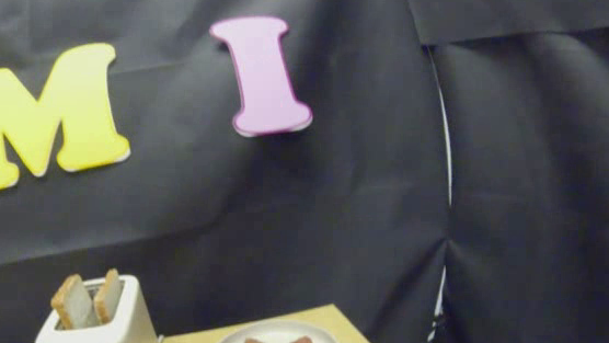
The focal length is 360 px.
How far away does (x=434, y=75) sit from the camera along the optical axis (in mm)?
905

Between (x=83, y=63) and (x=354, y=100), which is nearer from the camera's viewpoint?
(x=83, y=63)

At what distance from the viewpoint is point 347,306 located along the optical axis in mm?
793

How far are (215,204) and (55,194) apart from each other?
1.068 feet

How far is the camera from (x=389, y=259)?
0.835 meters

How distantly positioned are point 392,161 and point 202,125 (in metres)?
0.451

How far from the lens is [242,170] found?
2.292 feet

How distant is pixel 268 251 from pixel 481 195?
549 millimetres

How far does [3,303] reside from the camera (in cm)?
47.9

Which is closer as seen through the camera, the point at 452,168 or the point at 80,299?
the point at 80,299

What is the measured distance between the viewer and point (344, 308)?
790mm

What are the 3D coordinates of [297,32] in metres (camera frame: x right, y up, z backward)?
(0.004, 0.372, -0.772)

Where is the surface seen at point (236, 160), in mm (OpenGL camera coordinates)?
(-134, 26, -696)

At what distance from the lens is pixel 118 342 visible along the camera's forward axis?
0.303 m

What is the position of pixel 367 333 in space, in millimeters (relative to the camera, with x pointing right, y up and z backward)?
(186, -460, -823)

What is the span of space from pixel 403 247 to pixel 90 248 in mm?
721

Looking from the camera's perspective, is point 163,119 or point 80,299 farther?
point 163,119

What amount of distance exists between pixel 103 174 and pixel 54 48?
35.6cm

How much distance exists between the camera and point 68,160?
0.583 m

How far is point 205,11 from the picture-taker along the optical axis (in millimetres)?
717

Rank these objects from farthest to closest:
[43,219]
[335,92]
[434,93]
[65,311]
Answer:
[434,93] > [335,92] > [43,219] > [65,311]

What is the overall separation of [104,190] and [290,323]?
0.450 metres

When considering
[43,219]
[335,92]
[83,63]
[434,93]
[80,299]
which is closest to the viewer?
[80,299]
